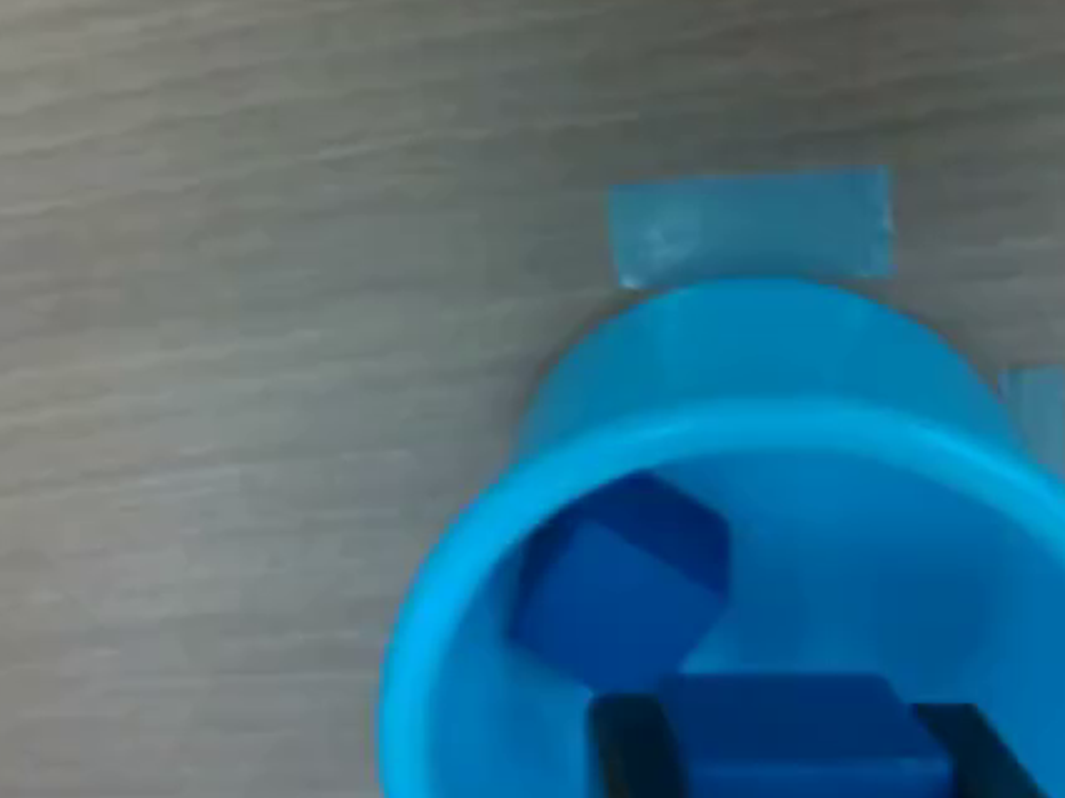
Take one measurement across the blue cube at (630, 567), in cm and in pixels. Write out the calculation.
Real size ≈ 3.4 cm
Edges: (563, 669), (679, 495)
Size in the image = √((679 - 563)² + (669 - 495)²) = 209 px
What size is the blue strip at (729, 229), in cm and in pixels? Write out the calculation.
Real size ≈ 4.4 cm
Edges: (612, 236), (891, 221)
Size in the image = √((891 - 612)² + (236 - 221)²) = 279 px
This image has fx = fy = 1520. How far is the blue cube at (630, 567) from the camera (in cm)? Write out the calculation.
Depth = focal length × real size / size in the image = 1520 × 3.4 / 209 = 24.7 cm
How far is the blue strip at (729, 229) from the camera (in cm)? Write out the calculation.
Depth = focal length × real size / size in the image = 1520 × 4.4 / 279 = 24.0 cm
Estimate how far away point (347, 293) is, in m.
0.26
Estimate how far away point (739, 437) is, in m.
0.18
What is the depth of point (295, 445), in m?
0.27
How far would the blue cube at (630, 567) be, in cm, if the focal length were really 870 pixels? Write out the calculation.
Depth = focal length × real size / size in the image = 870 × 3.4 / 209 = 14.2 cm
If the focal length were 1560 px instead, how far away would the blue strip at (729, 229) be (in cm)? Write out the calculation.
Depth = focal length × real size / size in the image = 1560 × 4.4 / 279 = 24.6 cm
